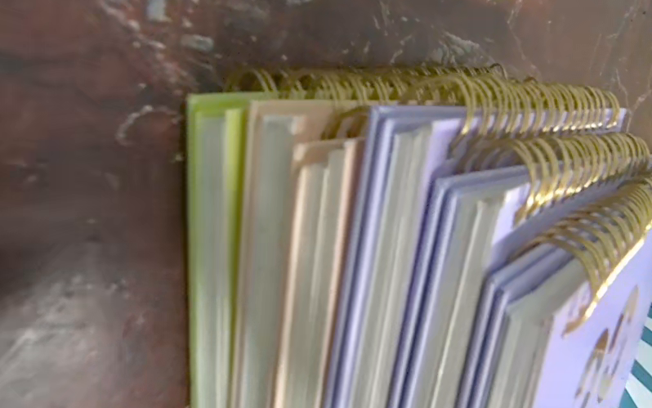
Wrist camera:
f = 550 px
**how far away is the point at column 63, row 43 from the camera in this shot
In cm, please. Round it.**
About 10 cm from the camera.

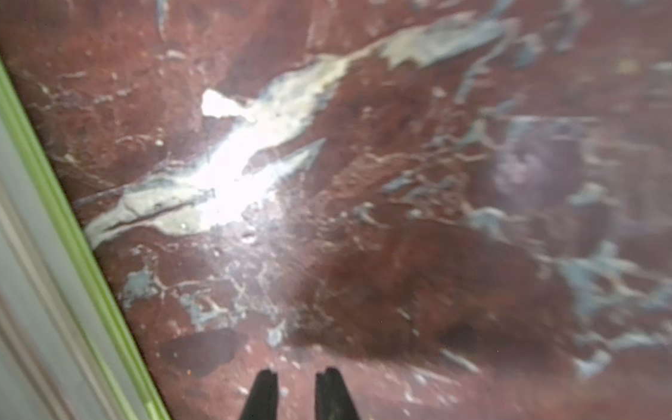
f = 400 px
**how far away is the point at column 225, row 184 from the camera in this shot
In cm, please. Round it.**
About 9 cm from the camera.

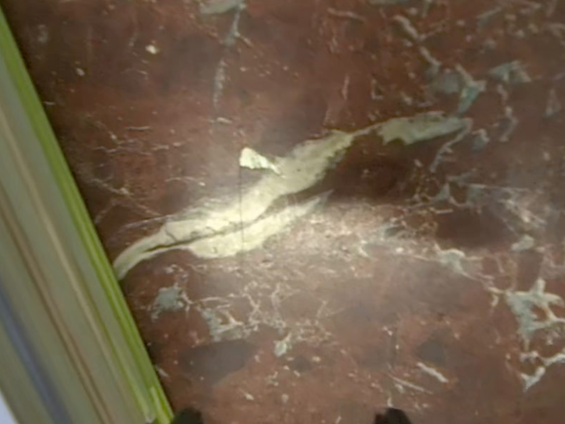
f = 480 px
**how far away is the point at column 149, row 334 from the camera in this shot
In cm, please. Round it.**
About 17 cm from the camera.

